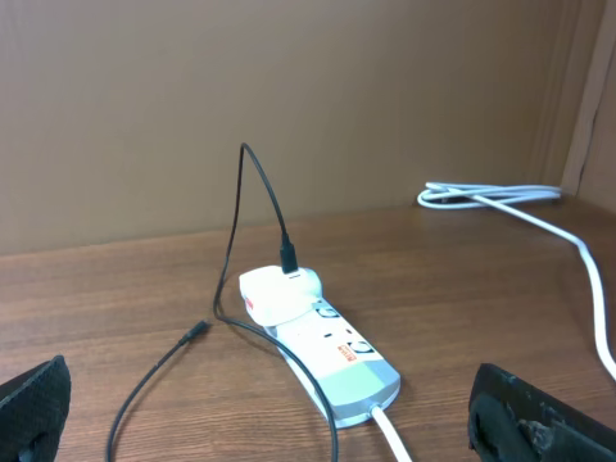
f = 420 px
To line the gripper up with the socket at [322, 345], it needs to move 4 centimeters right.
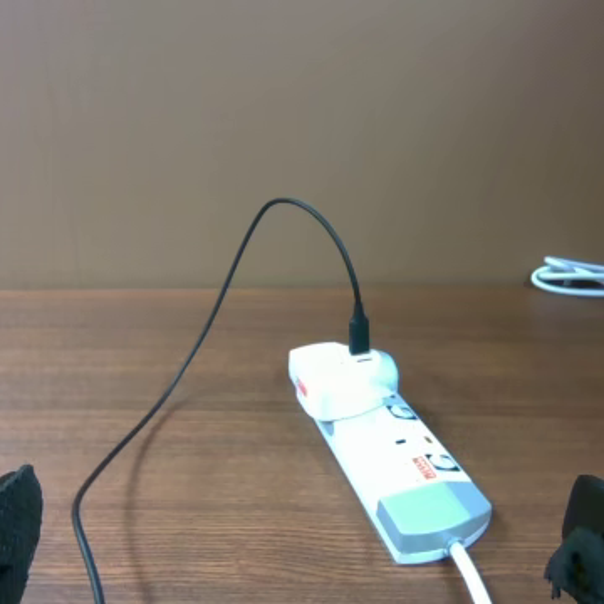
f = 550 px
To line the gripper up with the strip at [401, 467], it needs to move 6 centimeters right.
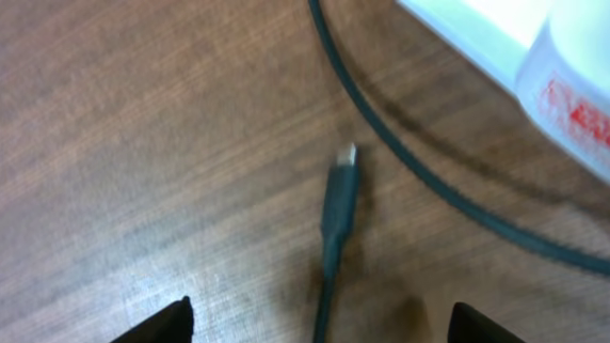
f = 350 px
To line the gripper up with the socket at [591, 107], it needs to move 5 centimeters right.
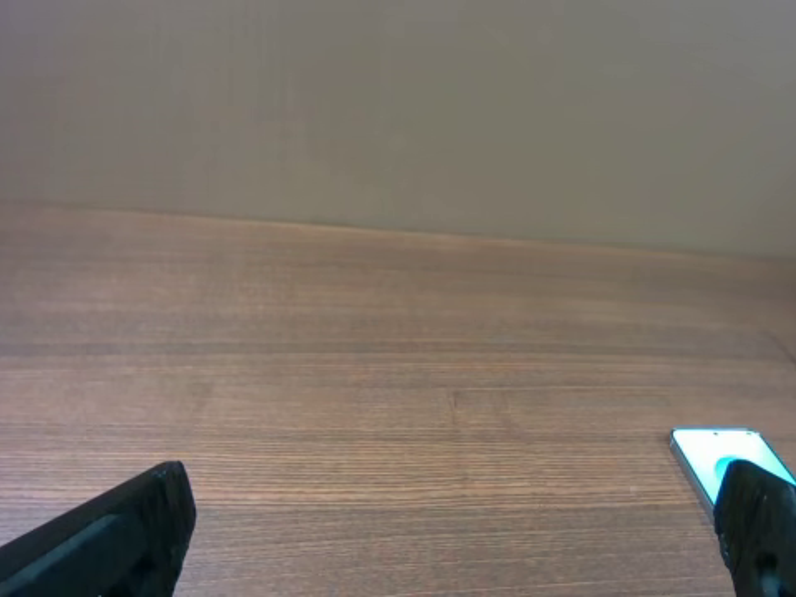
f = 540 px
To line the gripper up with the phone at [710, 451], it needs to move 17 centimeters right.
